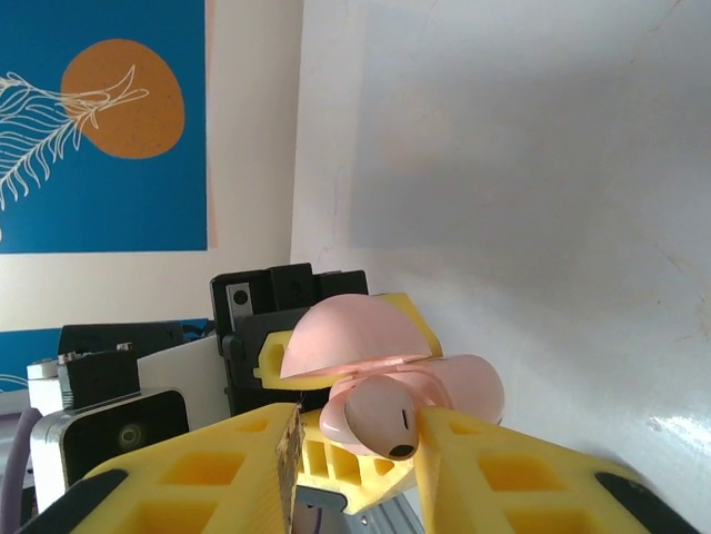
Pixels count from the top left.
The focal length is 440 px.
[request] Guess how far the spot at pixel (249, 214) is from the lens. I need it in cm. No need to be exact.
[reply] ~73 cm
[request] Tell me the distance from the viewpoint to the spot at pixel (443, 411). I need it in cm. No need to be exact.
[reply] ~8 cm
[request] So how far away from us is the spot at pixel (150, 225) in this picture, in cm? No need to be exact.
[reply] ~68 cm
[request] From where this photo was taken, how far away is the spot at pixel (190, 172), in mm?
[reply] ~680 mm
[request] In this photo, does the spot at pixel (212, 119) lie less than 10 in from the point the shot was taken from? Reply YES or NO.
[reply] NO
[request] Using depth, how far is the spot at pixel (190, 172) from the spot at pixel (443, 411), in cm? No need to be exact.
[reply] ~68 cm
